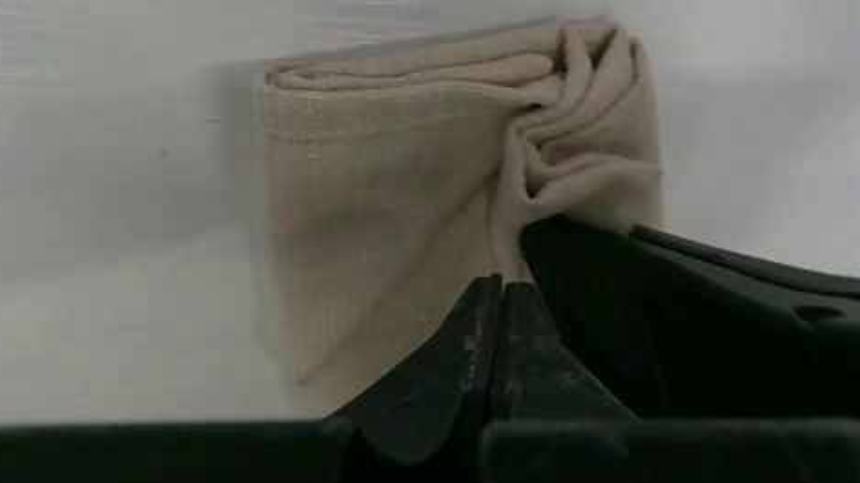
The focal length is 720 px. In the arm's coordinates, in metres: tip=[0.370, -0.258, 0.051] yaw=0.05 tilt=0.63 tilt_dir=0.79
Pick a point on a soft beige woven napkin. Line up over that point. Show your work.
Soft beige woven napkin: at (410, 163)
Where the gripper would land: (444, 227)
Gap right in the image ~ -0.007 m
Gap up in the image ~ 0.019 m
Image right, in the arm's axes = (cos(yaw), sin(yaw)) = (cos(0.05), sin(0.05)) = (0.999, 0.050)
Image up, in the arm's axes = (-sin(yaw), cos(yaw)) = (-0.050, 0.999)
Move = gap right * image right + gap up * image up = -0.007 * (0.999, 0.050) + 0.019 * (-0.050, 0.999) = (-0.008, 0.019) m
New position = tip + move = (0.370, -0.258) + (-0.008, 0.019) = (0.362, -0.239) m
Length of the move = sqrt((-0.008)**2 + 0.019**2) = 0.021 m
Already lined up (within 0.02 m)? 0.021 >= 0.02, so no
